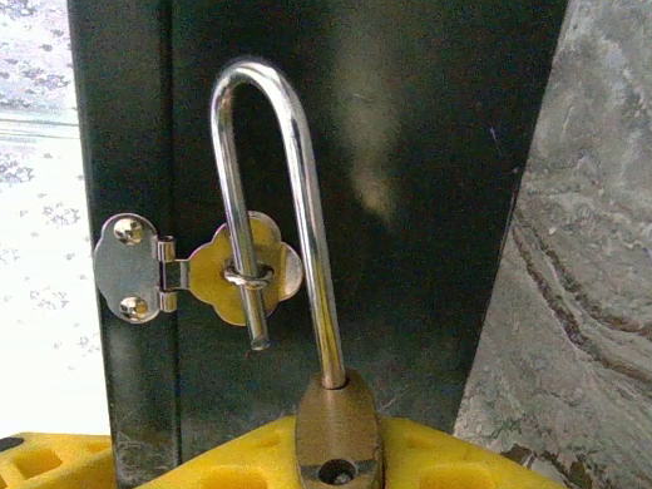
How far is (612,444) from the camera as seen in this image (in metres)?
0.074

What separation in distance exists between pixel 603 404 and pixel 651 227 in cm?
2.9

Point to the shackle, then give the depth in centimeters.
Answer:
(305, 147), 7.9 centimeters

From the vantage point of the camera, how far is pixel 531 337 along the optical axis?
3.83 inches

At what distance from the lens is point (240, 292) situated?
9.7 centimetres

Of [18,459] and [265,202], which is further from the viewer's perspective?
[18,459]

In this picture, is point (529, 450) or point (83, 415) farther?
point (83, 415)

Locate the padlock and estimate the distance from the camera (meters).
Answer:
(337, 440), 0.076 meters

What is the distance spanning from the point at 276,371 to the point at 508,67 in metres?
0.084

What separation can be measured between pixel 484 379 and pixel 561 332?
3.1 centimetres

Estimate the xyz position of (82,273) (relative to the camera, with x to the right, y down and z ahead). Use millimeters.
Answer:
(-319, 39, 647)

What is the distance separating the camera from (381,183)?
10.3 centimetres

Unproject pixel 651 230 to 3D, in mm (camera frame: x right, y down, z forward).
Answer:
(48, -2, 69)

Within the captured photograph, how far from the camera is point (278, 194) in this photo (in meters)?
0.097

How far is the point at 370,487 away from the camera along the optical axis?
6.8 cm

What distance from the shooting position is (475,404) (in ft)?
0.388

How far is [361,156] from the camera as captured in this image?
100mm

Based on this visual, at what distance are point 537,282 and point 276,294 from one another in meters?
0.052

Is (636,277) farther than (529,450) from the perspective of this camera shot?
No

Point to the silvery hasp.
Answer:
(197, 271)
